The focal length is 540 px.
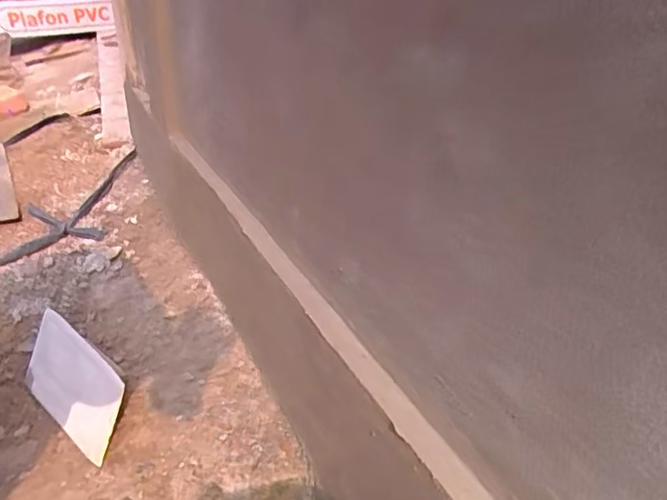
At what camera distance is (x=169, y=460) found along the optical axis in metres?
0.454

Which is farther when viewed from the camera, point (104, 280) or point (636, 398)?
point (104, 280)

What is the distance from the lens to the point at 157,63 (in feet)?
2.221

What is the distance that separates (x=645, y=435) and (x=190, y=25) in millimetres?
521

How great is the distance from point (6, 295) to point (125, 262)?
0.470ft

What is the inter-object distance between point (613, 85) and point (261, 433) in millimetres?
387

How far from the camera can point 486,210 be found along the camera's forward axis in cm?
22.5

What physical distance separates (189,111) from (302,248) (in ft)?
0.897

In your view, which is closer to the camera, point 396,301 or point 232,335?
point 396,301

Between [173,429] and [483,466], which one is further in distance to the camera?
[173,429]

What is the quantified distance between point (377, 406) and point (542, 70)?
0.660 feet

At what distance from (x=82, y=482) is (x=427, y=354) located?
0.342 meters

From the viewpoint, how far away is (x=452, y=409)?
270mm

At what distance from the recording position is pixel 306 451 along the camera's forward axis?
436 millimetres

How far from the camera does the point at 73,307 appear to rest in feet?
2.112

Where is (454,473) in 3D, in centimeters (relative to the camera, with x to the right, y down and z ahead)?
(5.9, 11.0, 26.8)

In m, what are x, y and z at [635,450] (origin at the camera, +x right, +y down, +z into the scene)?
(0.101, 0.067, 0.183)

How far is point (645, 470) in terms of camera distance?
18.1 cm

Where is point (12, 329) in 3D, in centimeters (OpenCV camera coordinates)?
(-36.7, 9.1, 60.7)

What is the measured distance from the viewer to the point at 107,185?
839mm

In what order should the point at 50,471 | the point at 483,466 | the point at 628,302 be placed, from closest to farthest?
the point at 628,302 < the point at 483,466 < the point at 50,471

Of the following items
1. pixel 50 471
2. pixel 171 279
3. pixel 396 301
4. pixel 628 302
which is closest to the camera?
pixel 628 302

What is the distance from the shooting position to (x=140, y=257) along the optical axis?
0.706 metres
